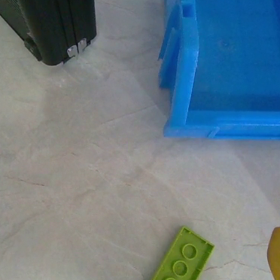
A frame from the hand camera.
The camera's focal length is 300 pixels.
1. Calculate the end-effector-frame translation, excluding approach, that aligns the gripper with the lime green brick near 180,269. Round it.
2 inches to the right, 6 inches down
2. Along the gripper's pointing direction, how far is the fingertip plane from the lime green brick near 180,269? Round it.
4 inches
